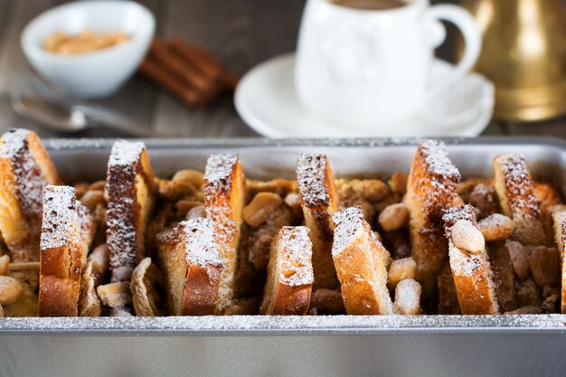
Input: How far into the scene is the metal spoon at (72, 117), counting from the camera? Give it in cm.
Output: 58.6 cm.
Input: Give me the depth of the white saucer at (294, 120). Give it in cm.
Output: About 57.5 cm from the camera.
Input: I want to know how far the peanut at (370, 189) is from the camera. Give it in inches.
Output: Estimated at 17.4 in.
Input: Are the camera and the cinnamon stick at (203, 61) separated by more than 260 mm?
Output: Yes.
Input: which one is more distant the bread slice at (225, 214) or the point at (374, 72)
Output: Farther: the point at (374, 72)
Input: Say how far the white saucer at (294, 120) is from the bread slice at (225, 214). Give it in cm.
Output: Best guess: 17.3 cm.
